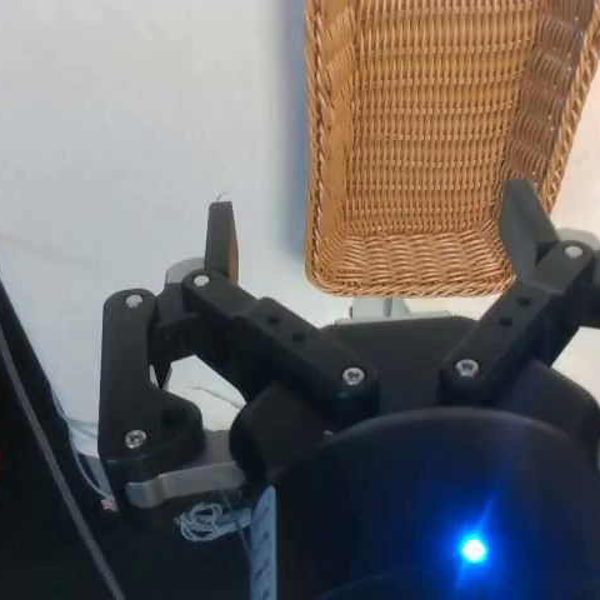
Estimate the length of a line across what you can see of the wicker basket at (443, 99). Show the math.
Physical span ≈ 18.7 cm
Opposite edges: (310, 148), (569, 148)
Span in pixels = 569 - 310 = 259 px
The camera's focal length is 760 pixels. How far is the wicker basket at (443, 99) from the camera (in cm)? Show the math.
Distance = focal length × physical span / span in pixels = 760 × 18.7 / 259 = 54.9 cm
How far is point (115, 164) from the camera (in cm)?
64.5
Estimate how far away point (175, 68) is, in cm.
58.0
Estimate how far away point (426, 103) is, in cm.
58.2
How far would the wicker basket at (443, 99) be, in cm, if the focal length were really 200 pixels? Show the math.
Distance = focal length × physical span / span in pixels = 200 × 18.7 / 259 = 14.4 cm
